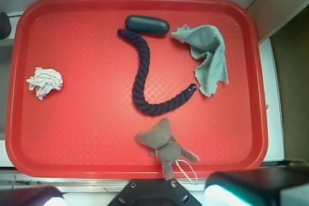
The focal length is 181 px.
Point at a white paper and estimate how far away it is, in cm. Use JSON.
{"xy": [45, 83], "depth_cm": 25.7}
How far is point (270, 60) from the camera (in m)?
0.292
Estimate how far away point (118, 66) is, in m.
0.281
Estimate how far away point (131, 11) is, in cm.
28.8
